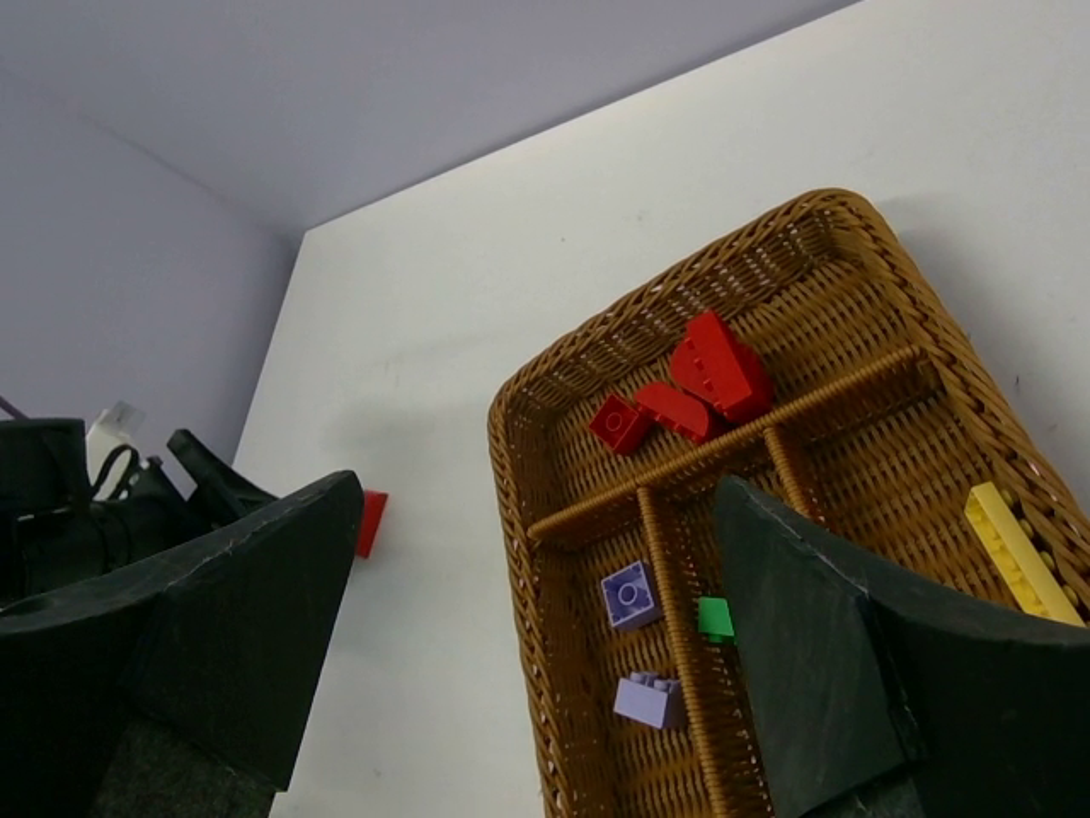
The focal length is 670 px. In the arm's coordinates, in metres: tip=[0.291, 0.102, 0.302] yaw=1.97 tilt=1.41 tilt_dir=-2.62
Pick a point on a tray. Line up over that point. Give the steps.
Tray: at (891, 421)
Spot straight below the gripper: (881, 644)
Offset right in the image ≈ 0.034 m
Offset up in the image ≈ 0.116 m
Image right, in the arm's axes = (cos(yaw), sin(yaw)) = (cos(1.97), sin(1.97)) = (-0.389, 0.921)
Image up, in the arm's axes = (-sin(yaw), cos(yaw)) = (-0.921, -0.389)
Move = offset right · image right + offset up · image up = 0.034 · (-0.389, 0.921) + 0.116 · (-0.921, -0.389) = (-0.120, -0.014) m
New position = tip + move = (0.291, 0.102) + (-0.120, -0.014) = (0.171, 0.088) m
Distance to move = √((-0.120)² + (-0.014)²) = 0.121 m
Lined up already (within 0.02 m)? 0.121 ≥ 0.02, so no
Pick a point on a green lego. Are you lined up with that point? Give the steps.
Green lego: at (712, 614)
Spot straight below the gripper: (881, 644)
Offset right in the image ≈ -0.073 m
Offset up in the image ≈ 0.018 m
Image right, in the arm's axes = (cos(yaw), sin(yaw)) = (cos(1.97), sin(1.97)) = (-0.389, 0.921)
Image up, in the arm's axes = (-sin(yaw), cos(yaw)) = (-0.921, -0.389)
Move = offset right · image right + offset up · image up = -0.073 · (-0.389, 0.921) + 0.018 · (-0.921, -0.389) = (0.012, -0.074) m
New position = tip + move = (0.291, 0.102) + (0.012, -0.074) = (0.303, 0.028) m
Distance to move = √(0.012² + (-0.074)²) = 0.075 m
Lined up (within 0.02 m)? 0.075 ≥ 0.02, so no
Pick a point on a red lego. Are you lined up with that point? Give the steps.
Red lego: at (619, 425)
Spot straight below the gripper: (881, 644)
Offset right in the image ≈ -0.129 m
Offset up in the image ≈ 0.151 m
Image right, in the arm's axes = (cos(yaw), sin(yaw)) = (cos(1.97), sin(1.97)) = (-0.389, 0.921)
Image up, in the arm's axes = (-sin(yaw), cos(yaw)) = (-0.921, -0.389)
Move = offset right · image right + offset up · image up = -0.129 · (-0.389, 0.921) + 0.151 · (-0.921, -0.389) = (-0.089, -0.178) m
New position = tip + move = (0.291, 0.102) + (-0.089, -0.178) = (0.202, -0.076) m
Distance to move = √((-0.089)² + (-0.178)²) = 0.199 m
Lined up (within 0.02 m)? 0.199 ≥ 0.02, so no
